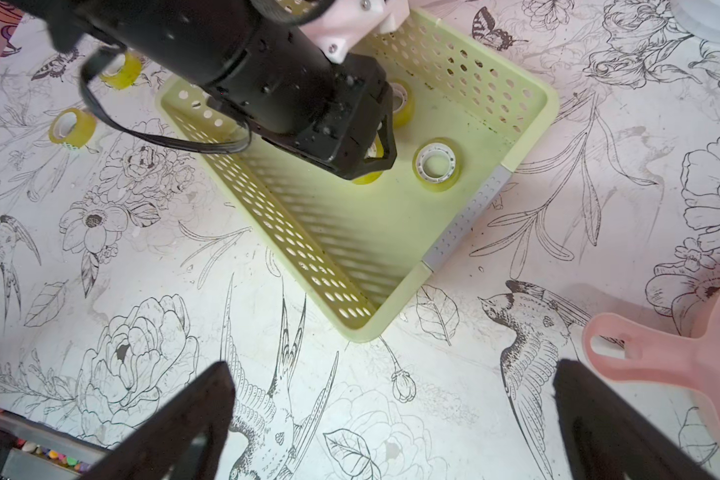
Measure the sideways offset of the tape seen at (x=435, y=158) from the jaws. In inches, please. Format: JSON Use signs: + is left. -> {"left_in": -1.4}
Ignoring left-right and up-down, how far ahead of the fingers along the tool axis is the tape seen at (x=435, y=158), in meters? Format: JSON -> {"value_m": 0.235}
